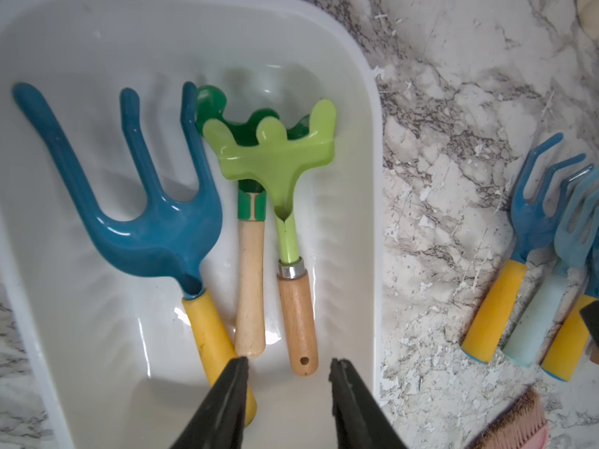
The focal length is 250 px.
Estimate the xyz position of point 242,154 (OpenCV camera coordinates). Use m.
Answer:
(-0.032, -0.037, 0.141)

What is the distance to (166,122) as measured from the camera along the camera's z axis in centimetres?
15.2

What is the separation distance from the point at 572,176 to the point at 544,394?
27.7cm

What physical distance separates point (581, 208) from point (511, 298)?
147 mm

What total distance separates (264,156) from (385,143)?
0.368 feet

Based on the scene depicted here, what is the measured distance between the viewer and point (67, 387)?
4.33 inches

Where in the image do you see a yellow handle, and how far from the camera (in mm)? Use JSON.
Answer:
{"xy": [213, 334], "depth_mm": 158}

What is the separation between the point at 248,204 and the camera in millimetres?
161

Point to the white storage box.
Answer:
(373, 217)

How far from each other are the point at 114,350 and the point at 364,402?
168 mm

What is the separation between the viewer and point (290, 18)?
112 millimetres

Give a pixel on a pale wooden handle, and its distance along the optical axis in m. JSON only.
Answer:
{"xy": [250, 287], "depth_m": 0.169}

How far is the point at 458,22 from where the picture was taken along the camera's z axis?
0.693 ft

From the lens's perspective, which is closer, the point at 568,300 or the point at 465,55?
the point at 465,55

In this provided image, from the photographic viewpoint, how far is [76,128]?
0.14m

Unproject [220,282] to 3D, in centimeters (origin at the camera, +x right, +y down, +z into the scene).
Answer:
(-5.8, 4.0, 18.1)

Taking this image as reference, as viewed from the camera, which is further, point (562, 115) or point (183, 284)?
point (562, 115)

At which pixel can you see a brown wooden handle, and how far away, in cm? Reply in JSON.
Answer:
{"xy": [297, 311], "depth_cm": 17.7}

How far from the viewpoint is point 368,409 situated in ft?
0.22

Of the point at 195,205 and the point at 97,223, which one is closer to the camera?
the point at 97,223

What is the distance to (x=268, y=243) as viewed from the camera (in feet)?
0.62
